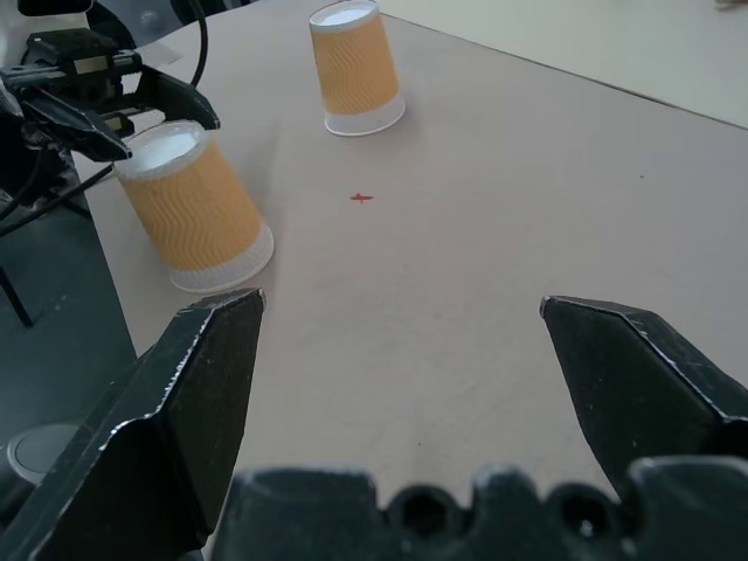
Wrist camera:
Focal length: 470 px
### How long is the tan cup located at column 208, row 233? Answer in inches.
4.0 inches

### I need the width of the tan cup located at column 208, row 233. Answer in inches.
2.4 inches

